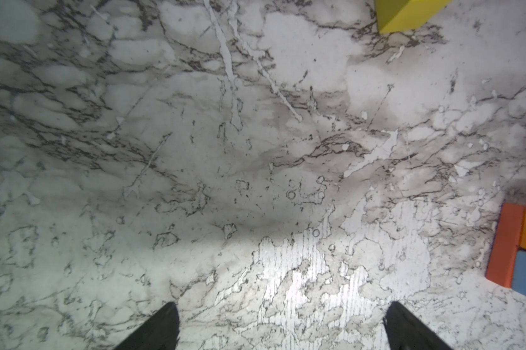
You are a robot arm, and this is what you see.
Tell me whether the jaws would still fall short of the yellow block at (401, 14) once pushed 5cm along their axis. True or false?
Answer: True.
gripper cam: up or down to line up with the yellow block at (401, 14)?
Answer: up
So is the yellow block at (401, 14) left of the fingers, or right of them?
Answer: right
